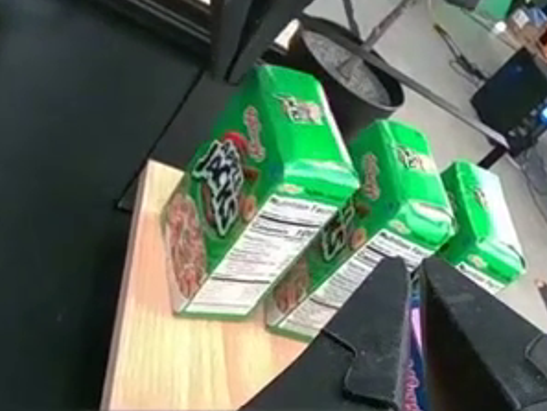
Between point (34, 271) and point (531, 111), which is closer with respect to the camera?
point (34, 271)

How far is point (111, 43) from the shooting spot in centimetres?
53.1

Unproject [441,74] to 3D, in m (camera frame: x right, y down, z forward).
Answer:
(0.980, -0.765, 3.391)

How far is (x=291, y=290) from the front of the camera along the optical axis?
0.344m

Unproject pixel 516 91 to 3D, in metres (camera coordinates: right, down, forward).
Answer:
(1.392, -0.656, 3.262)

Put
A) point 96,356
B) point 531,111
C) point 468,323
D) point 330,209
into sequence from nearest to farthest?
point 468,323, point 330,209, point 96,356, point 531,111

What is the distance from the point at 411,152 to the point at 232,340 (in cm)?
14.1

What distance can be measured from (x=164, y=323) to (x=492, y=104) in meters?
3.394

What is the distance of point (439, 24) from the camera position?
12.843 ft

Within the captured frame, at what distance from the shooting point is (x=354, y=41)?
1.847 feet

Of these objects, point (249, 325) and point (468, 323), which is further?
point (249, 325)

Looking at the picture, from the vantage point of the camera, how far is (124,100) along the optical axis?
490mm

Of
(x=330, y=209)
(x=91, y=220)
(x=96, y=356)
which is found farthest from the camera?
(x=91, y=220)

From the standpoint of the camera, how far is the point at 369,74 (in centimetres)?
57.2

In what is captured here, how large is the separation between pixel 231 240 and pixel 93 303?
0.114 m

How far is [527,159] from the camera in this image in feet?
10.961

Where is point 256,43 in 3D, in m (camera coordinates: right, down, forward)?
(-0.006, -0.071, 0.267)

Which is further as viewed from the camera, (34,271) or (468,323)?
(34,271)

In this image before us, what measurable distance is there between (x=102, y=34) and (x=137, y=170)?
0.154 metres

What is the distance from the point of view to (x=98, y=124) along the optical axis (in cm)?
45.7

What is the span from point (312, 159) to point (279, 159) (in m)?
0.014

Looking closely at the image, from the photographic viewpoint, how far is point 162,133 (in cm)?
48.5

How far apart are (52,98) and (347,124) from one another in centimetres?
23.1
